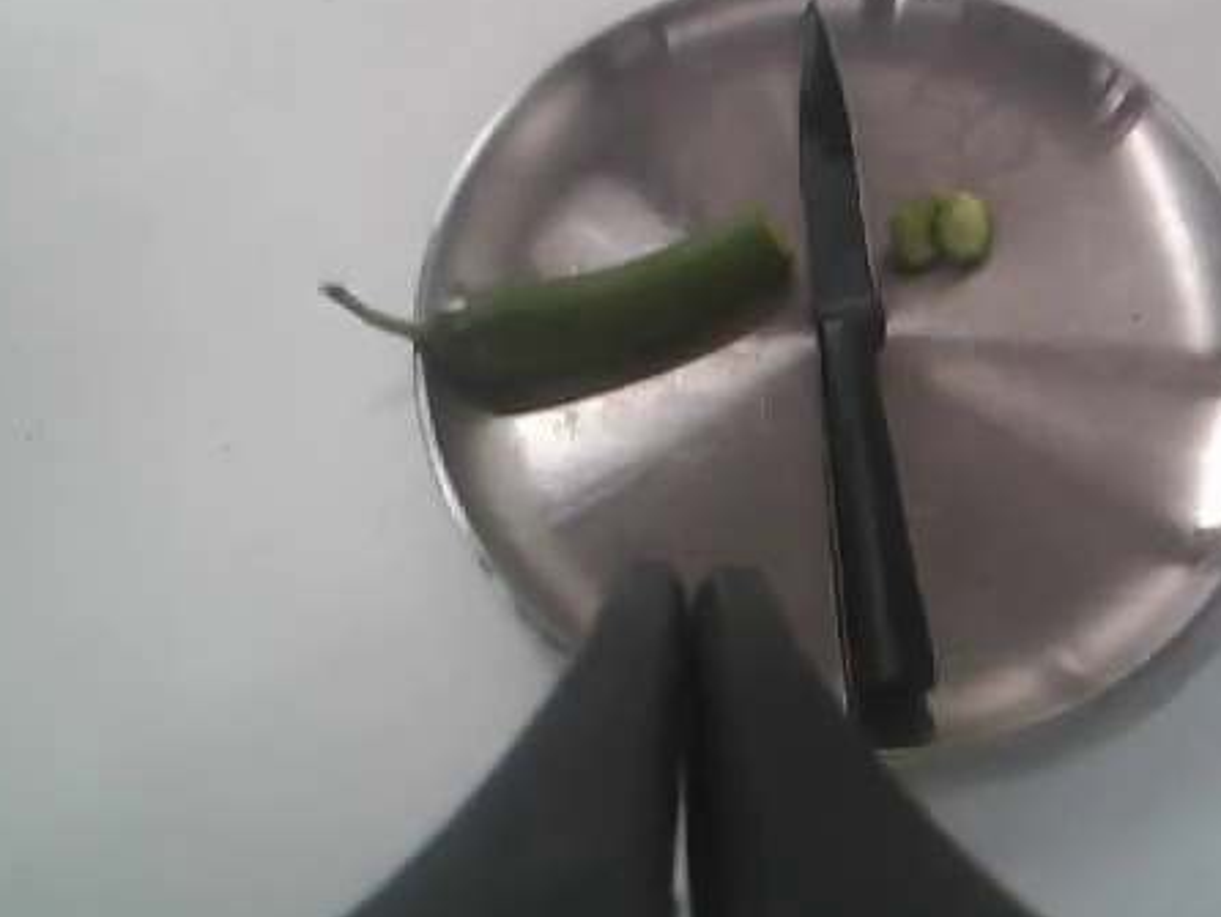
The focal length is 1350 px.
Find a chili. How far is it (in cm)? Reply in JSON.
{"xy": [603, 310], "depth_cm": 42.0}
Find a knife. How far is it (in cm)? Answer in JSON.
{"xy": [850, 420], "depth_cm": 39.4}
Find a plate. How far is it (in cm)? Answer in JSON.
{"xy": [1151, 557], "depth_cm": 38.4}
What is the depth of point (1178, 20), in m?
0.489
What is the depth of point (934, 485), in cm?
39.8
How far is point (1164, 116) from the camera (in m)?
0.450
